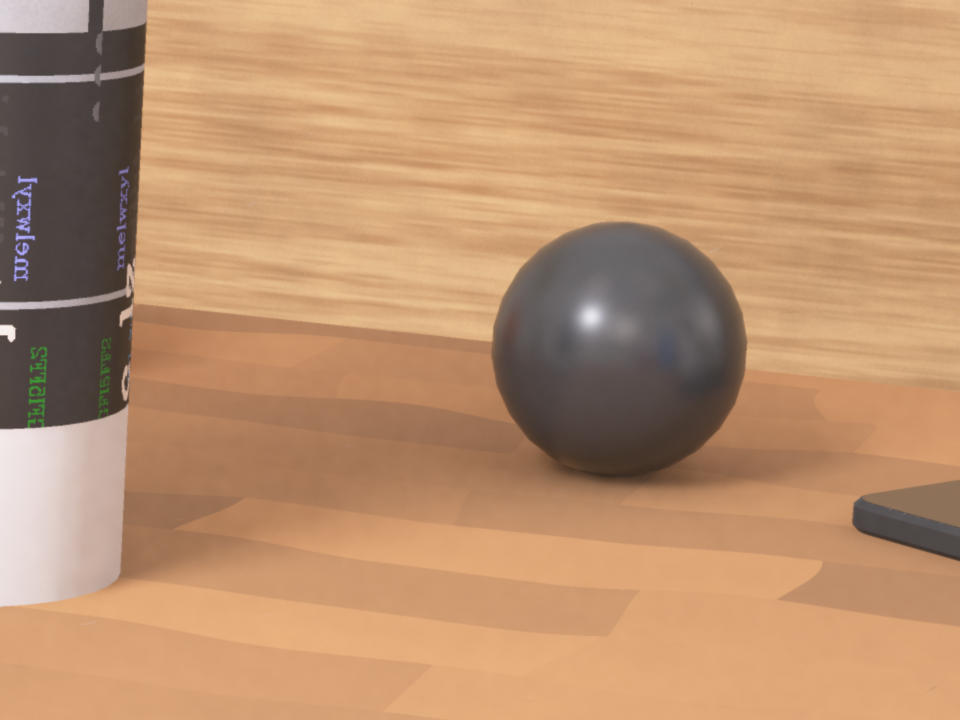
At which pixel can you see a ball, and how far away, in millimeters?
(619, 349), 1046 millimeters

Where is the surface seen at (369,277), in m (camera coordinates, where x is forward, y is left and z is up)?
(1.406, 0.038, 0.028)

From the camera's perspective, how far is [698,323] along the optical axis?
105.2 centimetres

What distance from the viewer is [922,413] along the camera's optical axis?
1.191m

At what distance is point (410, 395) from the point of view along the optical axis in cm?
117.1

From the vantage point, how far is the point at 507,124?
138.5cm

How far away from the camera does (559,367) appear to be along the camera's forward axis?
1.050 metres

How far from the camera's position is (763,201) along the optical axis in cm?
136.8

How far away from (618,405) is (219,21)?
1.299ft

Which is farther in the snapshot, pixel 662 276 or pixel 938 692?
pixel 662 276

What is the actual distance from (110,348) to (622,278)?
0.177 m

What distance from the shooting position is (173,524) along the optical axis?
99.9 cm

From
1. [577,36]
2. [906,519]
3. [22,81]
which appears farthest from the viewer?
[577,36]

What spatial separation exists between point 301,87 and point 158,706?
58.2 centimetres

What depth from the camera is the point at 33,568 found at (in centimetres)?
91.4

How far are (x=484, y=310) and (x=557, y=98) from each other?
7.7cm

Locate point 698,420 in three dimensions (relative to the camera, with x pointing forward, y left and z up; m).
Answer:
(1.059, -0.056, -0.016)

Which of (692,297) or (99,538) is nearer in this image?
(99,538)
